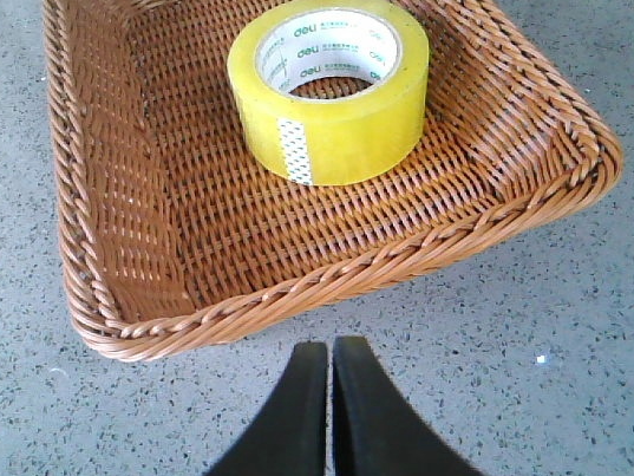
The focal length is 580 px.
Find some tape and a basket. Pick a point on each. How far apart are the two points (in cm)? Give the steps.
Tape: pixel (327, 85), depth ≈ 37.5 cm
Basket: pixel (354, 272), depth ≈ 22.6 cm
Offset in the image plane ≈ 11.1 cm
Depth offset = 37.5 - 22.6 = 14.9 cm
Straight-line distance = √(offset in the image plane² + depth offset²) = √(11.1² + 14.9²) = 18.6 cm
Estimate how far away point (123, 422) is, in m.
0.267
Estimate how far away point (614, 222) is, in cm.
31.0
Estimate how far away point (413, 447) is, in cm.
7.4
